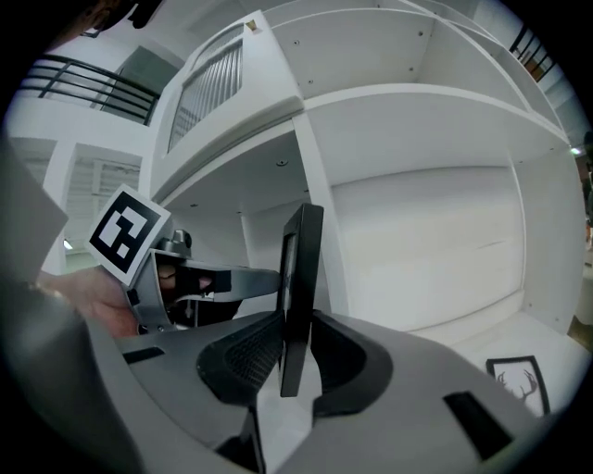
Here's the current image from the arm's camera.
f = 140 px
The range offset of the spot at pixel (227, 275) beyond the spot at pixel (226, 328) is 52 mm.
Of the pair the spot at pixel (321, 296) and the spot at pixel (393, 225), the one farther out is the spot at pixel (321, 296).
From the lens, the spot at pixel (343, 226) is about 341 mm away.
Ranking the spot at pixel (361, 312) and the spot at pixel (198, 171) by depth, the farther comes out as the spot at pixel (361, 312).
